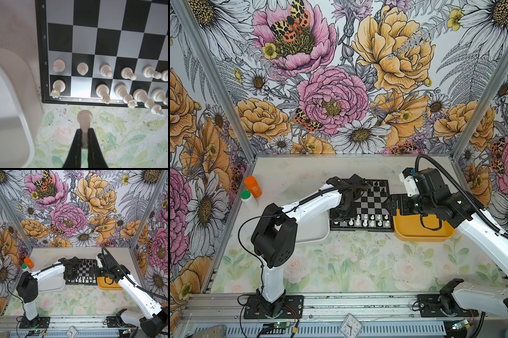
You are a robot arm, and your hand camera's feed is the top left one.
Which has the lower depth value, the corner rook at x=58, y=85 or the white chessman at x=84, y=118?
The white chessman.
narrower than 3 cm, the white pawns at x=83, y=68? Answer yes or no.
Yes.
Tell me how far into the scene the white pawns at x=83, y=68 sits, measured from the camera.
13 cm.
